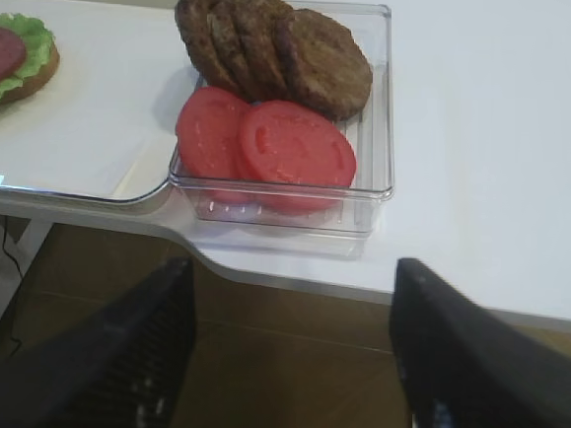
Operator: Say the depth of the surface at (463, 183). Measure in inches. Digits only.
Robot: 13.3
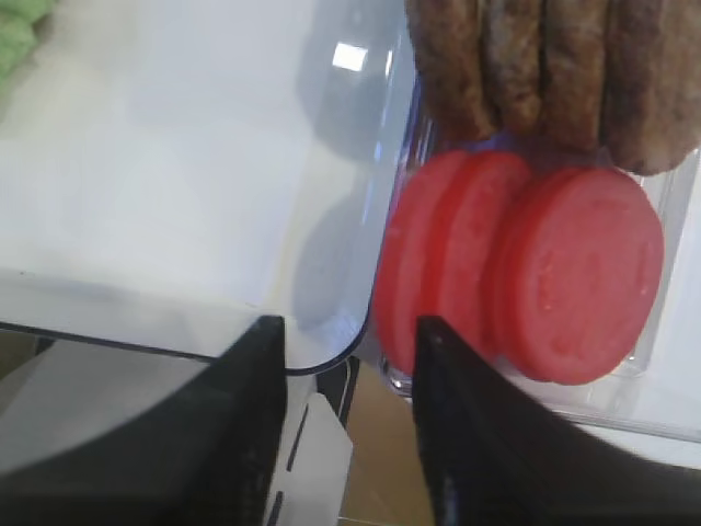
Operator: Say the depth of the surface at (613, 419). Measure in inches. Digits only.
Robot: 9.5
